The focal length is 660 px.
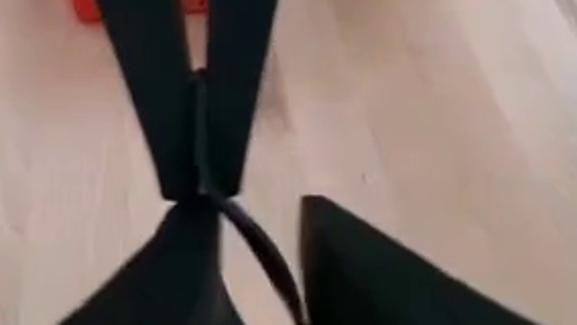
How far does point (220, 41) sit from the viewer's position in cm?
9.5

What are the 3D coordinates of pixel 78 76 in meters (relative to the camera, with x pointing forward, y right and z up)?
(0.353, -0.117, 0.048)

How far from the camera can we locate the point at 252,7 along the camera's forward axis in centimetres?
9.4

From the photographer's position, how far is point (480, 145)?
408 mm

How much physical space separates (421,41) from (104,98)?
0.219m

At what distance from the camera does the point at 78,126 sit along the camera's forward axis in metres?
0.334

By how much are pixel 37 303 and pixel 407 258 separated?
23.2 cm

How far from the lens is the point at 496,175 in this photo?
39.7 centimetres

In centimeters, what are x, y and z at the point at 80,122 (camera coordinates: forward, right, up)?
(33.7, -11.0, 2.1)

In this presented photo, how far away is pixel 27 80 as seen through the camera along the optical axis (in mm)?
343

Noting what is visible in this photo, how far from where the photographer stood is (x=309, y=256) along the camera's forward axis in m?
0.101

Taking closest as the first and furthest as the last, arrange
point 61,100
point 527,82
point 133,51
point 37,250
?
point 133,51 → point 37,250 → point 61,100 → point 527,82

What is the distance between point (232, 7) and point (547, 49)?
1.434 feet

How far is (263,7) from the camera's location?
9.4cm

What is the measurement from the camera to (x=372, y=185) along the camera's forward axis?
36.7 cm

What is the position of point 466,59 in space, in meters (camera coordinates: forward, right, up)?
(0.452, 0.116, 0.069)

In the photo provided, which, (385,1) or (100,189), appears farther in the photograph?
(385,1)

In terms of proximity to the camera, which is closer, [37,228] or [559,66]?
[37,228]

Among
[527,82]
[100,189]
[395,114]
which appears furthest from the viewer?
[527,82]

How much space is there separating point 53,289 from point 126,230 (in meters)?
0.044

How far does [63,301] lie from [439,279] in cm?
23.6
